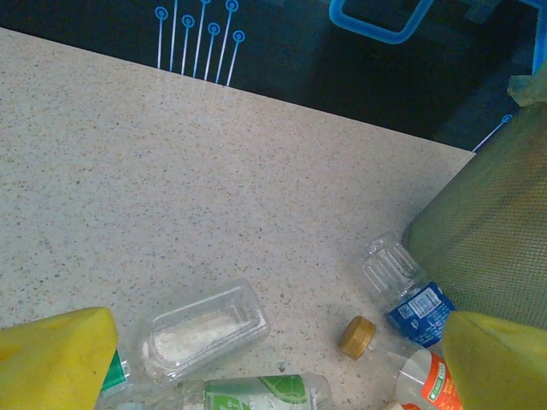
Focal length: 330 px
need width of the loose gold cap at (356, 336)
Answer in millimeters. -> About 26 millimeters.
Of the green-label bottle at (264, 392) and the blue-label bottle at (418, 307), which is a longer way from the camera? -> The blue-label bottle.
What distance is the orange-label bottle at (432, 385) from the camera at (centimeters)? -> About 29.1 centimeters.
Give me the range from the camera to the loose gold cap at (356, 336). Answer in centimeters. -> About 31.3 centimeters.
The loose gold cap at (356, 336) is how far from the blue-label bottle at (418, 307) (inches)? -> About 3.0 inches.
